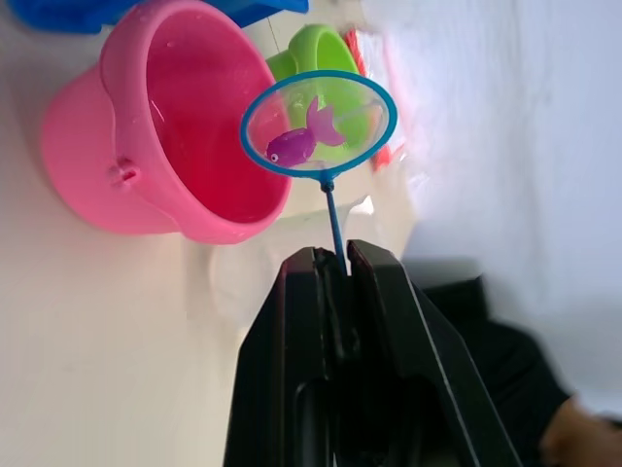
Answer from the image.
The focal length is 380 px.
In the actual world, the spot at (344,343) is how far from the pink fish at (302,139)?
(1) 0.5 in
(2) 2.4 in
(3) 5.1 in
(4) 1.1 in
(3)
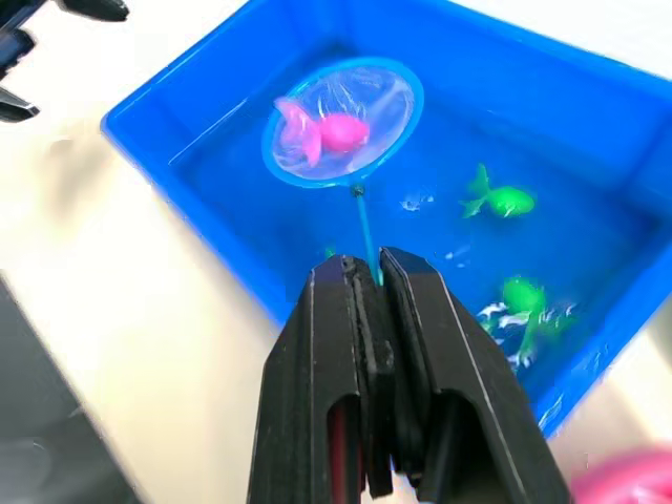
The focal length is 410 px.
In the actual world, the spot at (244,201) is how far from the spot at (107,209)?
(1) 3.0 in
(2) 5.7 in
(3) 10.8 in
(2)
